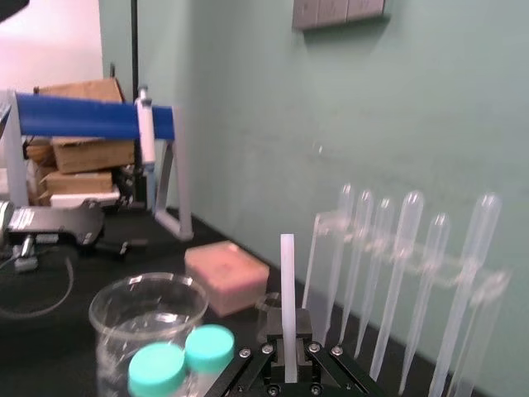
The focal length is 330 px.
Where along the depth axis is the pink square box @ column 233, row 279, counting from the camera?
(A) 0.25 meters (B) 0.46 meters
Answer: B
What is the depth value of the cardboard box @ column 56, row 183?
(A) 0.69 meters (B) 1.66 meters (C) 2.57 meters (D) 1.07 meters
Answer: B
